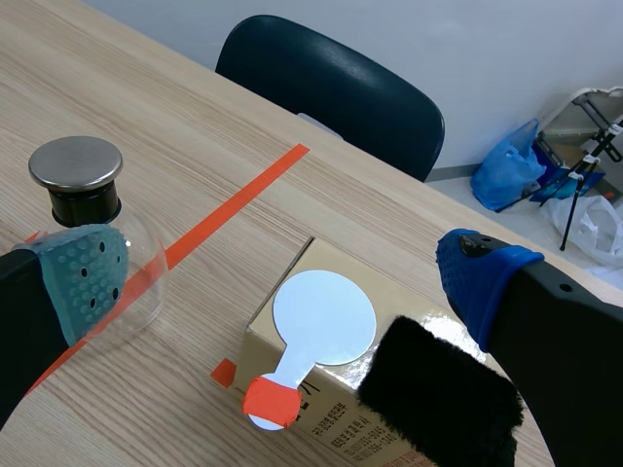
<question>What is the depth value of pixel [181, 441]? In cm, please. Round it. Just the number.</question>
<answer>29</answer>
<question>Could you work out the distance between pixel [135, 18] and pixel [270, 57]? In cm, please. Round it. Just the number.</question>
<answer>47</answer>
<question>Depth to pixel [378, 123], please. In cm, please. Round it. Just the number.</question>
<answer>61</answer>
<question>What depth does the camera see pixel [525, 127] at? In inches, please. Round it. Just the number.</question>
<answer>70</answer>
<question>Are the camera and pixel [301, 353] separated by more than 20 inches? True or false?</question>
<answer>False.</answer>
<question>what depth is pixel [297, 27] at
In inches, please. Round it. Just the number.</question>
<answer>26</answer>
